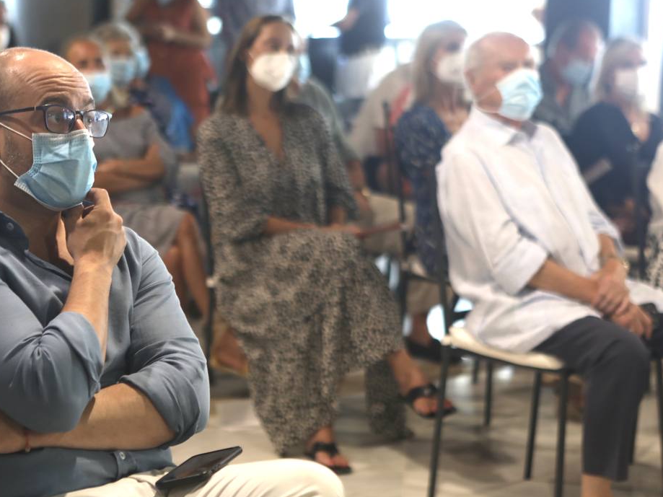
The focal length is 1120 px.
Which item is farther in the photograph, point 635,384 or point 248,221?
point 248,221

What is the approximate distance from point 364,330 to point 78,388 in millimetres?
1990

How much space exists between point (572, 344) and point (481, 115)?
2.50 feet

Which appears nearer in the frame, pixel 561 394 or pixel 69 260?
pixel 69 260

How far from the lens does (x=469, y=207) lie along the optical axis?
316cm

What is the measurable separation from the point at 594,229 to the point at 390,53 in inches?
174

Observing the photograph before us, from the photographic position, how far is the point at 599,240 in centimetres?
340

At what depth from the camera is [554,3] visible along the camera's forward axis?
663cm

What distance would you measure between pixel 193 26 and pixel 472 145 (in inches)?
144

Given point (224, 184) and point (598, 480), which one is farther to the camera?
point (224, 184)

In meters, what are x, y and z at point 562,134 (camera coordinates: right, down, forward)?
(1.06, -0.52, 5.18)

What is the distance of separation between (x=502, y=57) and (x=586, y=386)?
1047mm

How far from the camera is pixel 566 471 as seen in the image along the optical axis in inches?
137

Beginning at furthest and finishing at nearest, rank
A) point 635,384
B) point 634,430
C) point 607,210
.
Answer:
1. point 607,210
2. point 634,430
3. point 635,384

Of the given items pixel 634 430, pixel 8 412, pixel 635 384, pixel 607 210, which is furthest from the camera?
pixel 607 210

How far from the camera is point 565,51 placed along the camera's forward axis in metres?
5.60

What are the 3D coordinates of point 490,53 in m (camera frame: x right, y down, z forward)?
(0.48, -0.59, 3.39)

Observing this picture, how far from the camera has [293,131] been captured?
387cm

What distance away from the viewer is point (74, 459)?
1.71m

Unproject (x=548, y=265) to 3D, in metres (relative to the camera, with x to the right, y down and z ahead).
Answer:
(0.59, 0.05, 3.10)

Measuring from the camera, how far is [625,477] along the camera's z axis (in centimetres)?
289

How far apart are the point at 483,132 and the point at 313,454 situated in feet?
3.64

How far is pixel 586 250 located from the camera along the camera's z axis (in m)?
3.24
